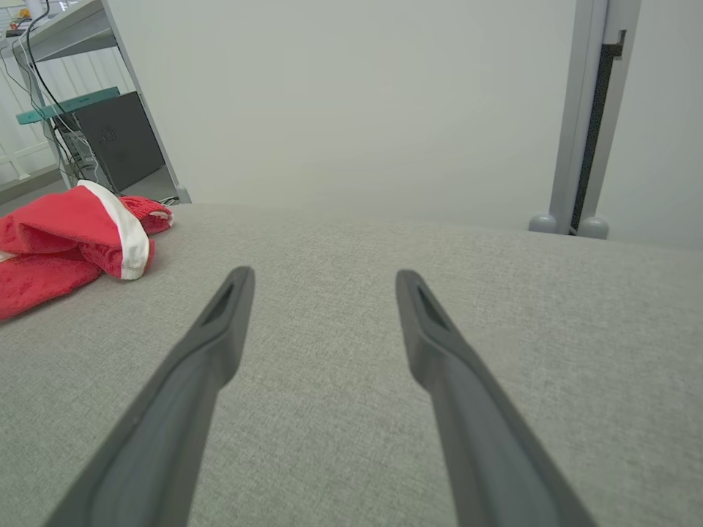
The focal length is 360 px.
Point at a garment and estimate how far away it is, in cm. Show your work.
Location: (72, 236)
Edges: (43, 196), (71, 290)
Size in the image = sqrt((71 - 43)^2 + (290 - 196)^2) = 98 px
True size ≈ 10.0 cm
Depth = focal length * true size / size in the image = 360 * 10.0 / 98 = 36.7 cm
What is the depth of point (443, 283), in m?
0.276
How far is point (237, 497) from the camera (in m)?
0.171
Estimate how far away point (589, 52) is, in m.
0.440
